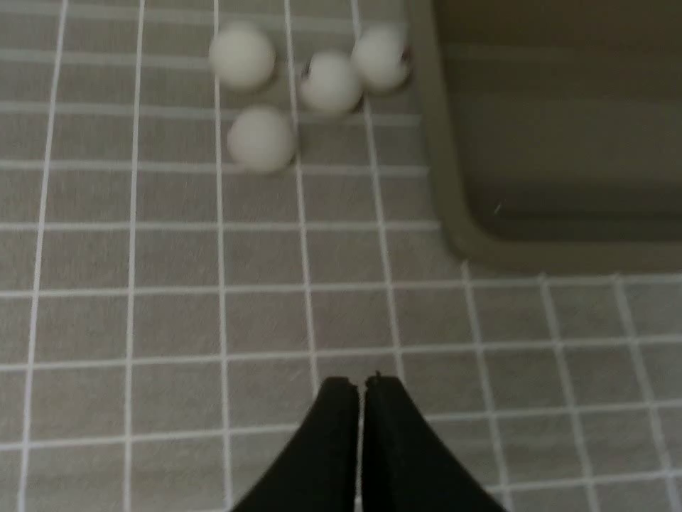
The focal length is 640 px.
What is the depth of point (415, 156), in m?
0.429
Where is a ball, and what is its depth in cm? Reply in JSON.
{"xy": [241, 52], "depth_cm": 40.9}
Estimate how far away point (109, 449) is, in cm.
32.6
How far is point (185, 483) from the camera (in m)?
0.325
